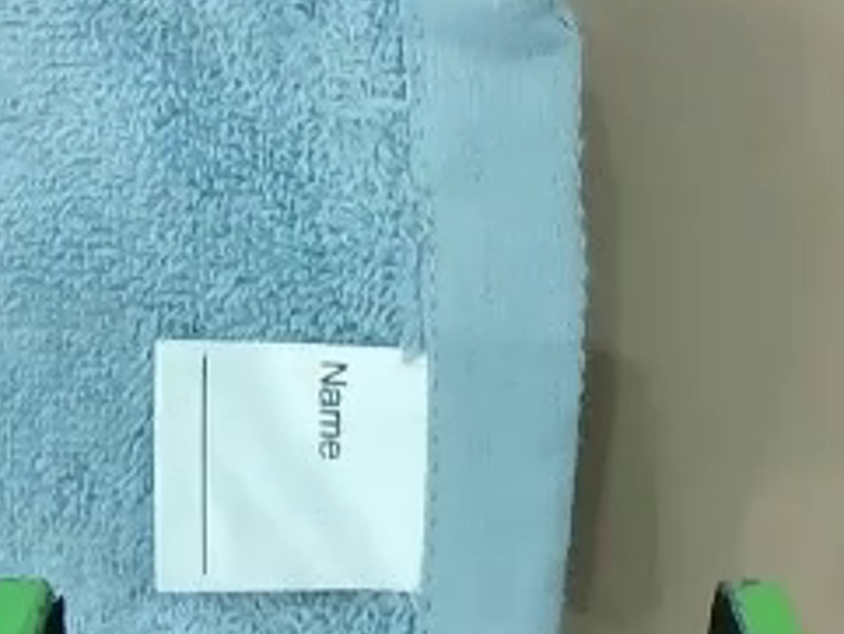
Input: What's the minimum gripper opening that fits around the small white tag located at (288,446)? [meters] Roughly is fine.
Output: 0.03 m, roughly.
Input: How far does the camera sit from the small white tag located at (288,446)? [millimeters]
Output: Somewhere near 155 mm.
